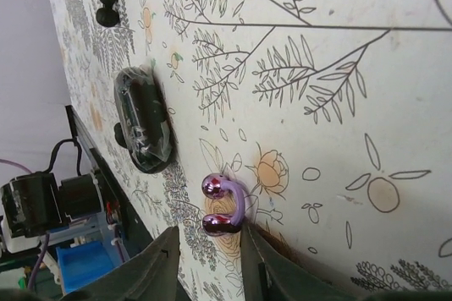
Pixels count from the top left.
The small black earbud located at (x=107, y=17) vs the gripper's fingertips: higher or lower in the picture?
In the picture, the small black earbud located at (x=107, y=17) appears higher than the gripper's fingertips.
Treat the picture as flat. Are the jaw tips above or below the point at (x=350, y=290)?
The jaw tips appear above the point at (x=350, y=290) in the picture.
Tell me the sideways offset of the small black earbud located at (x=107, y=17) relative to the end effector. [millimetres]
77 millimetres left or so.
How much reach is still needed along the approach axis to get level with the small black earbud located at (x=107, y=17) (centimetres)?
The small black earbud located at (x=107, y=17) is 16.8 centimetres ahead.
